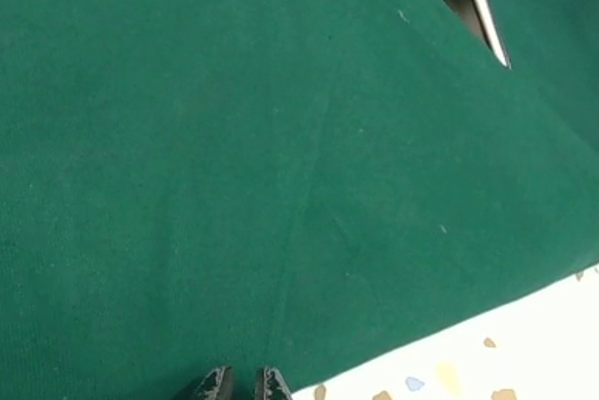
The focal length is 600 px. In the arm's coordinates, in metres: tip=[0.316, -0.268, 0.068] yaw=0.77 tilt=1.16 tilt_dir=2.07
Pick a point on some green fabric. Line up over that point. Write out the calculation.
Green fabric: at (138, 145)
Going straight down, the gripper lands at: (216, 382)
Gap right in the picture: about -0.027 m
Gap up in the picture: about 0.061 m
Picture right, in the arm's axes = (cos(yaw), sin(yaw)) = (cos(0.77), sin(0.77)) = (0.718, 0.696)
Picture up, in the arm's axes = (-sin(yaw), cos(yaw)) = (-0.696, 0.718)
Move = gap right * picture right + gap up * picture up = -0.027 * (0.718, 0.696) + 0.061 * (-0.696, 0.718) = (-0.062, 0.025) m
Goal = tip + move = (0.316, -0.268) + (-0.062, 0.025) = (0.254, -0.243) m
Distance to move = sqrt((-0.062)^2 + 0.025^2) = 0.067 m
Lined up before moving (within 0.02 m)? 0.067 >= 0.02, so no
